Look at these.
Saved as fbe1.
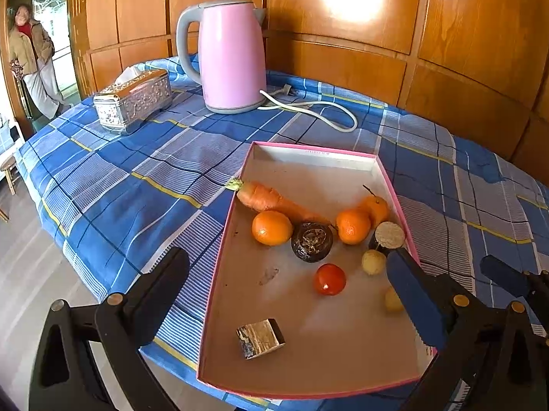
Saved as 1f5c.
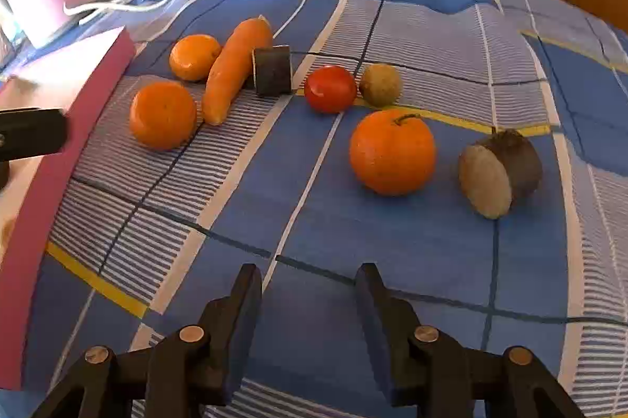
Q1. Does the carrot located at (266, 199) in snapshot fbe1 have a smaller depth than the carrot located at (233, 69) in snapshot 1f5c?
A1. No.

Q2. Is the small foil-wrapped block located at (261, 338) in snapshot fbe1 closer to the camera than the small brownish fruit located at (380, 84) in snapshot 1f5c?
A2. Yes.

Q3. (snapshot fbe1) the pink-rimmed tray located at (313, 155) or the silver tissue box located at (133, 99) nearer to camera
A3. pink-rimmed tray

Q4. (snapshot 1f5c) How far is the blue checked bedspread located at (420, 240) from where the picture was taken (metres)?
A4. 0.134

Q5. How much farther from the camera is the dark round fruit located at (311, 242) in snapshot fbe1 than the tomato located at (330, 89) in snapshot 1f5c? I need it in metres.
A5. 0.046

